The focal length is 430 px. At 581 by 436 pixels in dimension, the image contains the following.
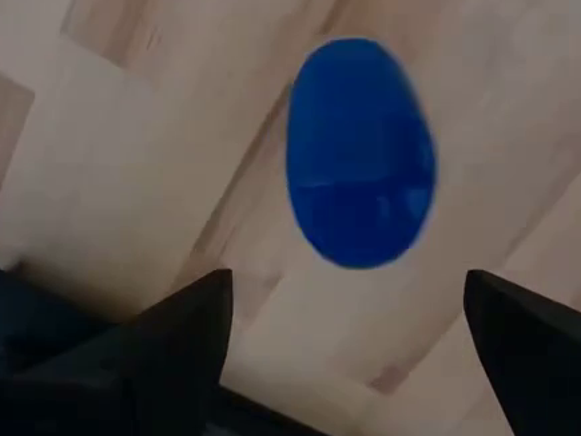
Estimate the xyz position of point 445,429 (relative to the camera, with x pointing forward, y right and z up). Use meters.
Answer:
(0.256, 0.094, -0.128)

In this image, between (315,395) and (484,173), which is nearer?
(484,173)

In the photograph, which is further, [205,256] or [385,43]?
[205,256]

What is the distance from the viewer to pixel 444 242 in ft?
0.696

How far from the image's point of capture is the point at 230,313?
105 millimetres

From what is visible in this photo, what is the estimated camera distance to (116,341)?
0.068m

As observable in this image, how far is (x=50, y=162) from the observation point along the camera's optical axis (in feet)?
0.682

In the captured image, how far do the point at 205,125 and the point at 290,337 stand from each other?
120 mm

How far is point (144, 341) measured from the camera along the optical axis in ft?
0.222

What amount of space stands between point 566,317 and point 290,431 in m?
0.209

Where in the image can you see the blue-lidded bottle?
(361, 151)

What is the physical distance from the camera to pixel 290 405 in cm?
25.4

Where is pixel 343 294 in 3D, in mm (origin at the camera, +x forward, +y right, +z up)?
(225, 28, -40)

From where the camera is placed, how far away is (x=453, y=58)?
0.182 metres

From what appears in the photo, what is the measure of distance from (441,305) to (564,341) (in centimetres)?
16.3

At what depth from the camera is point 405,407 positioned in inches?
9.87

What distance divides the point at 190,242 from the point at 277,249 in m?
0.043

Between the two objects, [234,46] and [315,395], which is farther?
[315,395]
